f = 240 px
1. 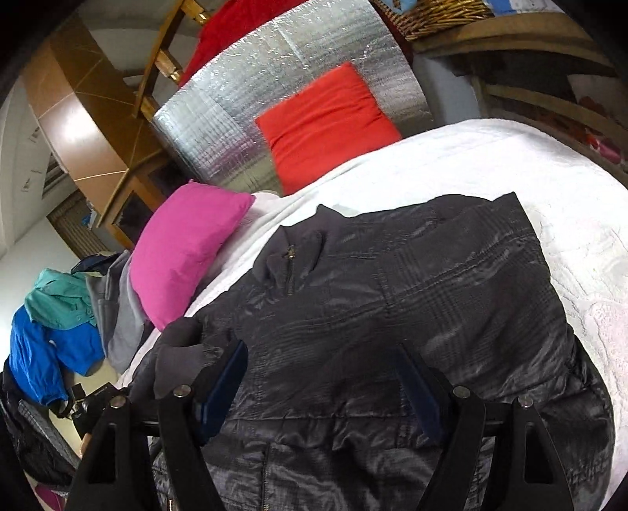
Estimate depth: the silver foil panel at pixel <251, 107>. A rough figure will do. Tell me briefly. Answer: About 71 cm.
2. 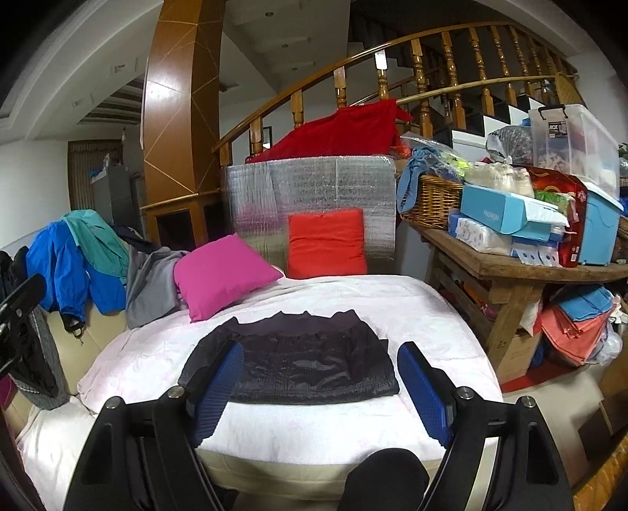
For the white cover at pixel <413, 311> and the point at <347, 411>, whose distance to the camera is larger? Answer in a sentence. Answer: The white cover at pixel <413, 311> is the farther one.
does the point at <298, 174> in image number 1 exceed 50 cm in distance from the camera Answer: yes
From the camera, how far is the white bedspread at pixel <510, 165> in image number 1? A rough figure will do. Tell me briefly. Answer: About 24 cm from the camera.
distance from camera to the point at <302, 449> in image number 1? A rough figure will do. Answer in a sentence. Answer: The point at <302, 449> in image number 1 sits about 15 cm away.
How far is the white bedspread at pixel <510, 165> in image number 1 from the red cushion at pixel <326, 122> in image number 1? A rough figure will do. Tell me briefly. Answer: Approximately 53 cm.
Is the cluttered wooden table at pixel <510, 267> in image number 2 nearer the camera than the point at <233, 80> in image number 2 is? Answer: yes
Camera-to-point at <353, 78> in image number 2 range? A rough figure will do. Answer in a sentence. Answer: The depth is 311 cm.
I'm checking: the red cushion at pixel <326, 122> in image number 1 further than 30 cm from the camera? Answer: yes
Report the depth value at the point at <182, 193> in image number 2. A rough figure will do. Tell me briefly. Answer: 112 cm or so.
